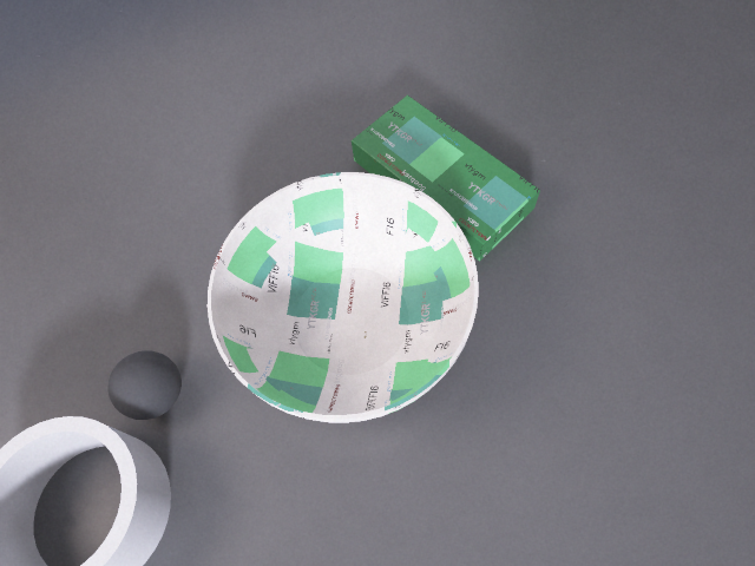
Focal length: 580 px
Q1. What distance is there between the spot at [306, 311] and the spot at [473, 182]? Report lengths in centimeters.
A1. 14.9 centimetres

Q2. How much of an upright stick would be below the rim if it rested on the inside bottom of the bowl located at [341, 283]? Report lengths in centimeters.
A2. 5.6 centimetres

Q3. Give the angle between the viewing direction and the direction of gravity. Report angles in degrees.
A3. 26 degrees

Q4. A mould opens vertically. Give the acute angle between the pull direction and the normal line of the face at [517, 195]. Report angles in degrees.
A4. 0 degrees

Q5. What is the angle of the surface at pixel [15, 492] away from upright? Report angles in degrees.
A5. 0 degrees

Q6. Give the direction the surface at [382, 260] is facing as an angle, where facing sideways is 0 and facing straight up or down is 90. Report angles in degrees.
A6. 58 degrees

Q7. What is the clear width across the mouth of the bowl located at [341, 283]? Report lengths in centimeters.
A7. 15.6 centimetres

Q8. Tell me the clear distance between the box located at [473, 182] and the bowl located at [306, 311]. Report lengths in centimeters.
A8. 2.1 centimetres

